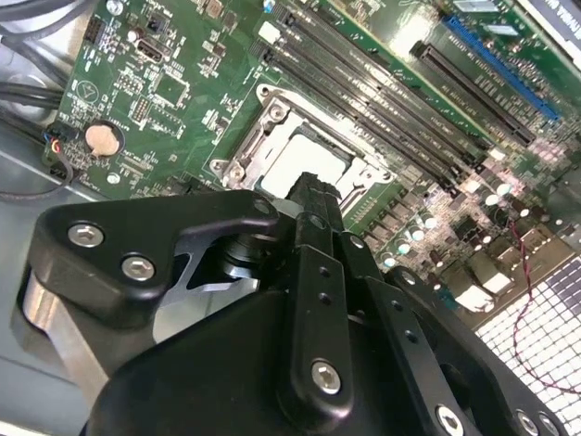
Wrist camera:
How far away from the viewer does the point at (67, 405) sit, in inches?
Roughly 5.8 inches.

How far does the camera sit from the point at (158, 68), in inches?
Roughly 8.0 inches.

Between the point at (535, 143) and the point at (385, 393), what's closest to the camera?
The point at (385, 393).

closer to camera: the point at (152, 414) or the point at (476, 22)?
The point at (152, 414).

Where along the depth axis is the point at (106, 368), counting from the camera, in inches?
Roughly 2.4 inches.

